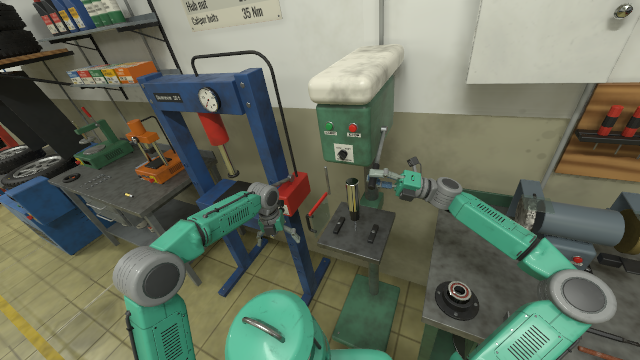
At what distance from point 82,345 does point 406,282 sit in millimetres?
2446

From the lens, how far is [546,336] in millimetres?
499

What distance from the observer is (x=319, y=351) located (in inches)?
15.98

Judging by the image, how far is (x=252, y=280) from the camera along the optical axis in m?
2.10

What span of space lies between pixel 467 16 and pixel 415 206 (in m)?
0.94

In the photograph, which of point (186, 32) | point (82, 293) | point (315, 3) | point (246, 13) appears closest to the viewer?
point (315, 3)

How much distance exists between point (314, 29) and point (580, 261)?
1.37 meters

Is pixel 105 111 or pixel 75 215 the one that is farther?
pixel 75 215

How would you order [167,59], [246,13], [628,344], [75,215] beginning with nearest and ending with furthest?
[628,344], [246,13], [167,59], [75,215]

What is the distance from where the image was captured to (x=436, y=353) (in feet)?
4.33

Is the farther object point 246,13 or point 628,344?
point 246,13

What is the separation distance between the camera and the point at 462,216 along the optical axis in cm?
67.4

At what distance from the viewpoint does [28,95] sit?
218.6 centimetres

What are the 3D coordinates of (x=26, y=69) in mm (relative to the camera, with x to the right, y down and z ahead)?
(-3091, -1164, 2645)

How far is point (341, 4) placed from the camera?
3.398ft

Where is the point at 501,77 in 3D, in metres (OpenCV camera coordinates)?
(0.596, -0.337, 0.825)

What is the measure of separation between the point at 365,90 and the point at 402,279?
1.68m

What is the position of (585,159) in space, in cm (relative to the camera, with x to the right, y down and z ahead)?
(102.1, -7.9, 96.5)

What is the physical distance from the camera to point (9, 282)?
2456 millimetres

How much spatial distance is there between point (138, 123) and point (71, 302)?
5.818 ft

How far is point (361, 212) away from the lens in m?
1.22

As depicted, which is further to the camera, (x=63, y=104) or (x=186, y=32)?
(x=63, y=104)

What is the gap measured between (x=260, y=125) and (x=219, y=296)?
160.1 centimetres
